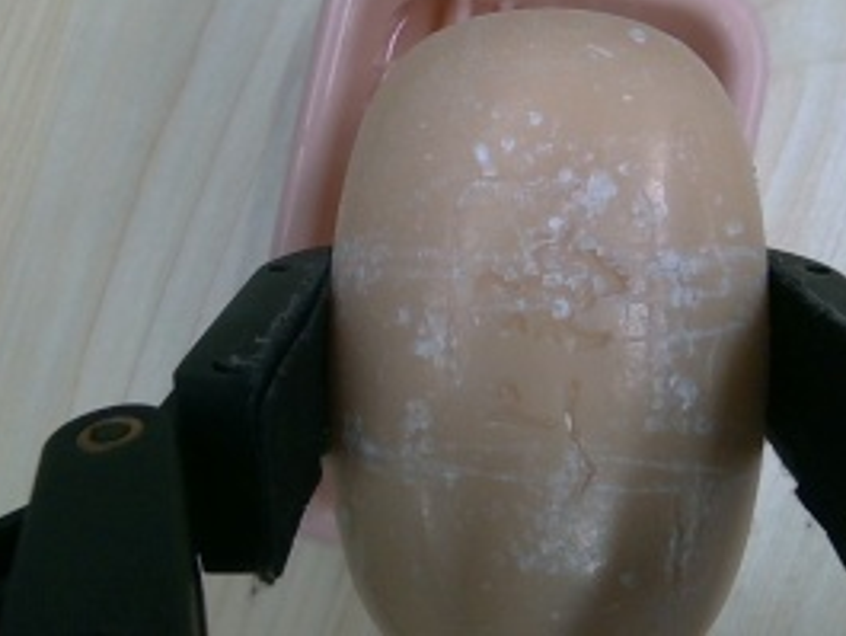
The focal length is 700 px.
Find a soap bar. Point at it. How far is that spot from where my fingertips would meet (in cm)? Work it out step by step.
Where the fingertips would meet: pixel (538, 299), depth ≈ 11.4 cm
Soap bar: pixel (550, 247), depth ≈ 7.6 cm
Forward = object depth - fingertip depth = 7.6 - 11.4 = -3.8 cm
Right of the fingertips ≈ -0.2 cm
Down from the fingertips ≈ -0.8 cm
Straight-line distance = sqrt(forward^2 + right^2 + down^2) = sqrt((-3.8)^2 + (-0.2)^2 + (-0.8)^2) = 3.9 cm
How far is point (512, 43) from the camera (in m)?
0.08
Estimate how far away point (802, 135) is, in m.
0.16
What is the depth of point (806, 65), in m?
0.16
